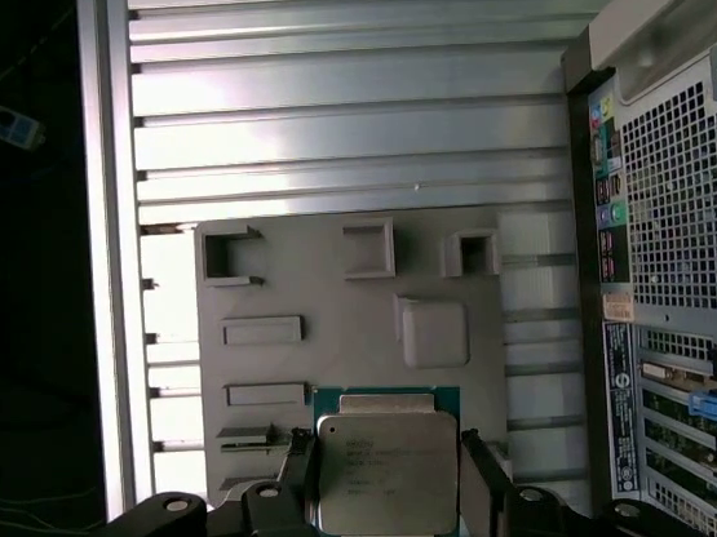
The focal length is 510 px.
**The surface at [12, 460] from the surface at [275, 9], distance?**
50.4 inches

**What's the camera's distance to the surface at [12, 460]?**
46.7 inches

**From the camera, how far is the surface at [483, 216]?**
14.5 inches

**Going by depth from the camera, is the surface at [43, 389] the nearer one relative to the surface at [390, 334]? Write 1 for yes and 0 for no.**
0

